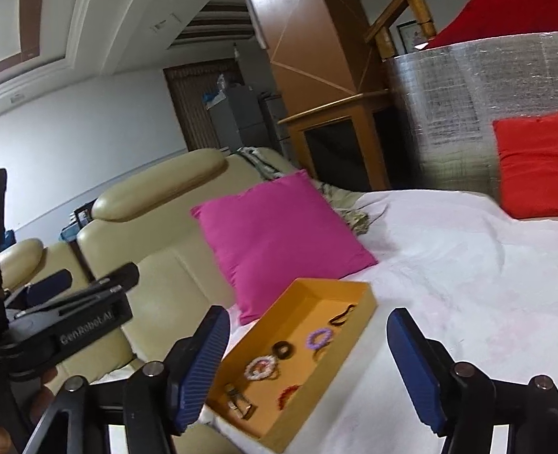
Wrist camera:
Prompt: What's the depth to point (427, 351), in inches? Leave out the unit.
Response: 3.6

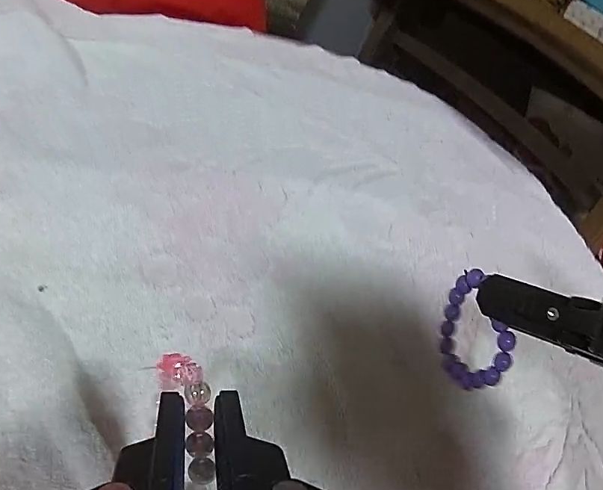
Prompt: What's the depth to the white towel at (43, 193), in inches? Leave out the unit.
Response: 8.6

